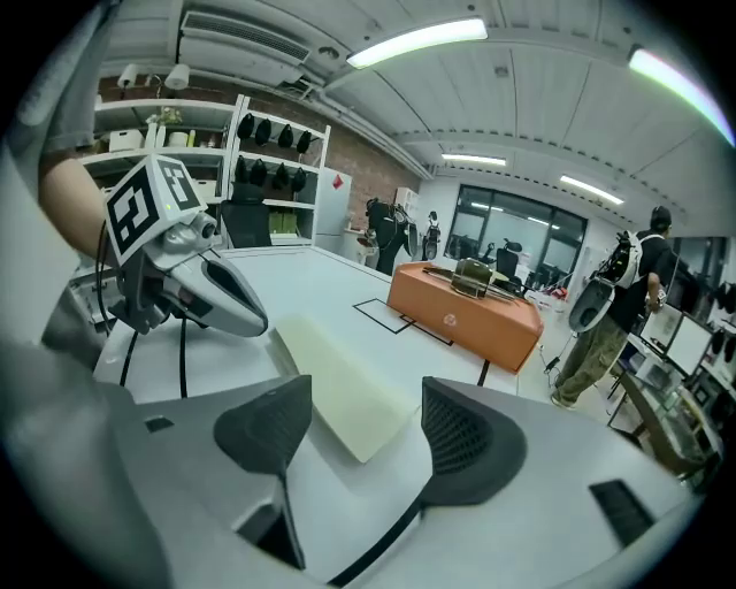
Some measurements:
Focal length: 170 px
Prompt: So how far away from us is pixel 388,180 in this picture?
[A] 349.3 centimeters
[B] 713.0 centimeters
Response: A

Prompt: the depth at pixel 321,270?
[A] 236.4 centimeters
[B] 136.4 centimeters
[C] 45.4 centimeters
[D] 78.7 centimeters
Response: C

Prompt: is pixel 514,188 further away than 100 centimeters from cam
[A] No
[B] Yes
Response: B

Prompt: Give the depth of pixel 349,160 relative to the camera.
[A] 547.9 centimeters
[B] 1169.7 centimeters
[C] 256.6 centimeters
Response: C

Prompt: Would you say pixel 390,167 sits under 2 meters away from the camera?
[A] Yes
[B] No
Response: B

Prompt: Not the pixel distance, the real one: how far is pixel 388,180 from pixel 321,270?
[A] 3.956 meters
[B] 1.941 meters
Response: A

